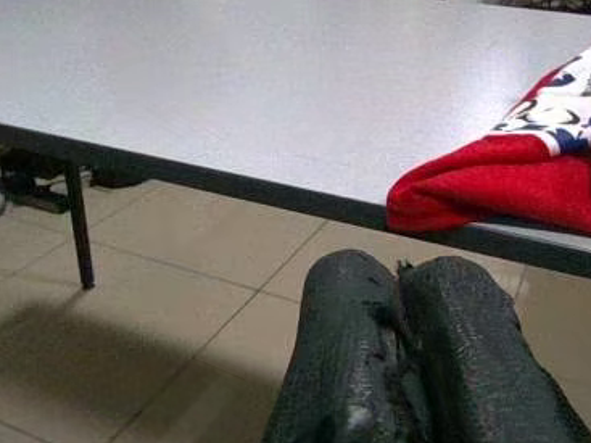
**Question:** Quick one: depth of pixel (430,171)?
A: 144.6 cm
B: 34.3 cm
C: 16.7 cm
D: 70.4 cm
**Answer:** B: 34.3 cm

**Question:** In terms of distance to the camera, which is greater: pixel (158,409) or pixel (340,142)?
A: pixel (340,142)
B: pixel (158,409)
**Answer:** B: pixel (158,409)

**Question:** Need the camera-distance difference: pixel (26,409) minus pixel (185,157).
A: 71.4 cm
B: 38.3 cm
**Answer:** A: 71.4 cm

